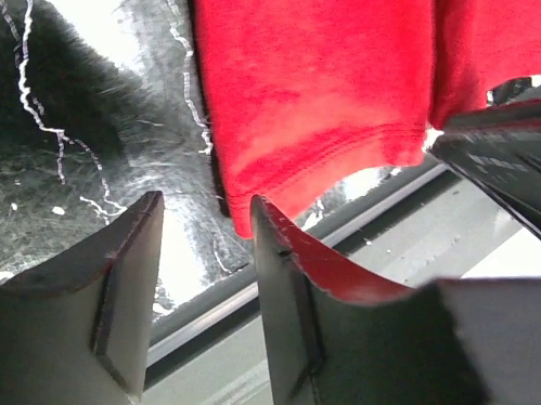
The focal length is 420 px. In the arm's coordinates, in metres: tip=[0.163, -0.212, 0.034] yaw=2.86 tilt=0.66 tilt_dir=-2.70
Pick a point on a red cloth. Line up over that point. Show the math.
Red cloth: at (363, 12)
Going straight down, the gripper lands at: (172, 170)
Gap right in the image ≈ 0.082 m
Gap up in the image ≈ 0.058 m
Image right, in the arm's axes = (cos(yaw), sin(yaw)) = (cos(2.86), sin(2.86)) = (-0.961, 0.278)
Image up, in the arm's axes = (-sin(yaw), cos(yaw)) = (-0.278, -0.961)
Move = gap right × image right + gap up × image up = 0.082 × (-0.961, 0.278) + 0.058 × (-0.278, -0.961) = (-0.095, -0.033) m
New position = tip + move = (0.163, -0.212) + (-0.095, -0.033) = (0.068, -0.245) m
Distance to move = √((-0.095)² + (-0.033)²) = 0.101 m
Lined up before moving (within 0.02 m)? 0.101 ≥ 0.02, so no
